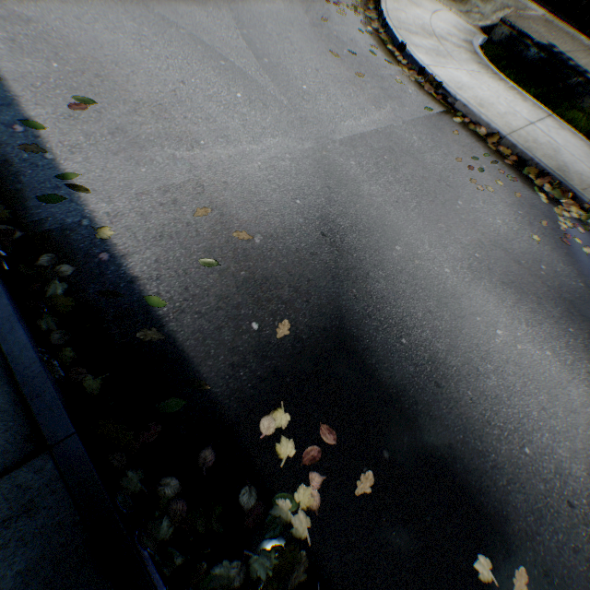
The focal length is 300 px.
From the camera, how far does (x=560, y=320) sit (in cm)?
371

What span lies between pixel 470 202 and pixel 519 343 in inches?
89.6

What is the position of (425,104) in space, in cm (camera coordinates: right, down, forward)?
(255, -372, 577)

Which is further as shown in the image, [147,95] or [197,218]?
[147,95]

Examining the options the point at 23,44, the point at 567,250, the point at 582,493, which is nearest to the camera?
the point at 582,493

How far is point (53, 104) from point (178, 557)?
13.7 feet

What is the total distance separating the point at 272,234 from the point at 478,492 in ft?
9.43

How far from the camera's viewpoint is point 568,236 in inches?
188

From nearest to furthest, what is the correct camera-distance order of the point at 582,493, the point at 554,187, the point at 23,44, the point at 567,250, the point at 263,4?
the point at 582,493 → the point at 23,44 → the point at 567,250 → the point at 554,187 → the point at 263,4

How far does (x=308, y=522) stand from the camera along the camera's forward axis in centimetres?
194

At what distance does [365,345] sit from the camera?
8.95 feet

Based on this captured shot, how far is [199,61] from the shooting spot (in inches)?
167

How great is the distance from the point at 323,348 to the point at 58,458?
1871 millimetres

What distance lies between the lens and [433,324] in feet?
10.1

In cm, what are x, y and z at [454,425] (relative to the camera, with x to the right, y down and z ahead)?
(139, 114, 259)

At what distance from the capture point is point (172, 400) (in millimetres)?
2059

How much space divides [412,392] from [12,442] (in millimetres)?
2768

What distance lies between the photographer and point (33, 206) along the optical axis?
247cm

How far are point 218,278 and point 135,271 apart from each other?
66 cm

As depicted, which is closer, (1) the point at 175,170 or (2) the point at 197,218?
(2) the point at 197,218

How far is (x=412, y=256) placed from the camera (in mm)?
3504

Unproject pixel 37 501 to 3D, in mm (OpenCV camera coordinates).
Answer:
(-1309, 1047, 1499)

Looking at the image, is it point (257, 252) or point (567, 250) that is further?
point (567, 250)
